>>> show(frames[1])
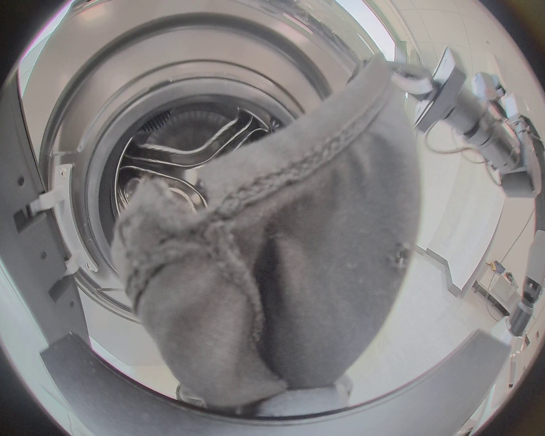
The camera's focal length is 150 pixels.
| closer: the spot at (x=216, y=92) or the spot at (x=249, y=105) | The spot at (x=216, y=92). |
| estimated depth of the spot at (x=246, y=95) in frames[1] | 12 cm. |
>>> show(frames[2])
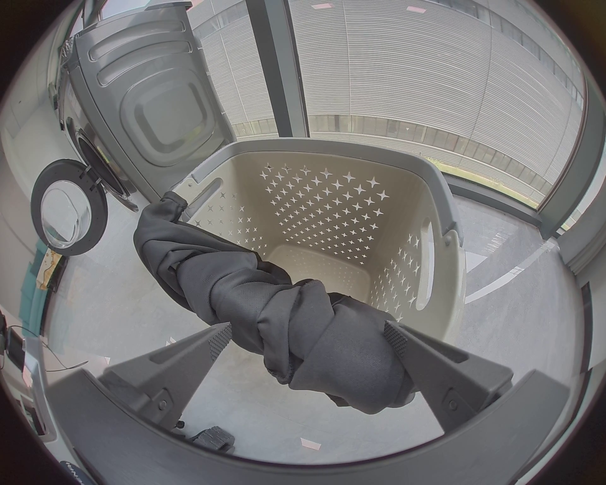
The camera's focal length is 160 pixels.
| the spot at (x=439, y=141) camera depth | 50 cm. |
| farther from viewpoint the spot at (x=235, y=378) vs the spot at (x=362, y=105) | The spot at (x=362, y=105). |
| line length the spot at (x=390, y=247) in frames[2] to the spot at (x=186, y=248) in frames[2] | 33 cm. |
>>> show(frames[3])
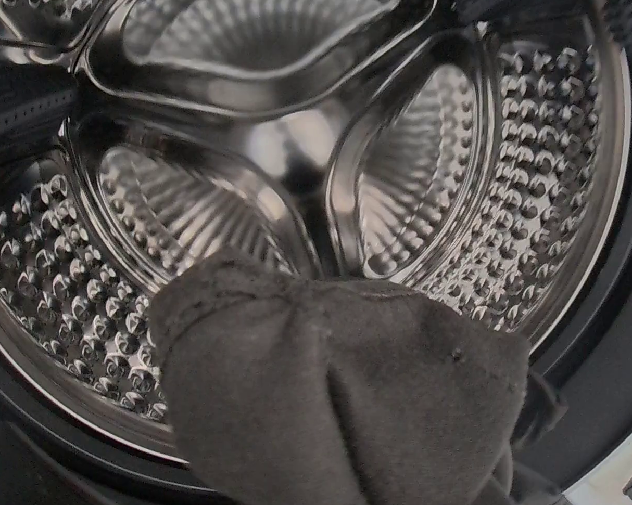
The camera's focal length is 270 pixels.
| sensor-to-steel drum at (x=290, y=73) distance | 22 cm. |
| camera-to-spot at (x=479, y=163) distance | 30 cm. |
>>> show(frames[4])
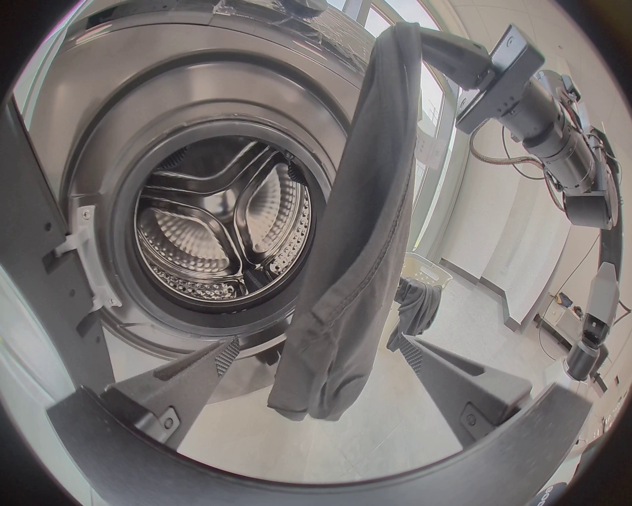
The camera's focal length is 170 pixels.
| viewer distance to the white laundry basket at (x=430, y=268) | 77 cm. |
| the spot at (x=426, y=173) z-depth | 152 cm. |
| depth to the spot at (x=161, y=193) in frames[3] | 28 cm. |
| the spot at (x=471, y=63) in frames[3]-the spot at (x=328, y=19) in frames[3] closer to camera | The spot at (x=328, y=19) in frames[3]. |
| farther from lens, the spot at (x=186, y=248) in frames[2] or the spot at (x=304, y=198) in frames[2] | The spot at (x=304, y=198) in frames[2]. |
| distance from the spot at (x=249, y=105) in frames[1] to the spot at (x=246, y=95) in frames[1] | 1 cm. |
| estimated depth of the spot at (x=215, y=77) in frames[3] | 22 cm. |
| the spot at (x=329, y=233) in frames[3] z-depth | 31 cm. |
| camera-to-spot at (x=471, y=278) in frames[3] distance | 30 cm. |
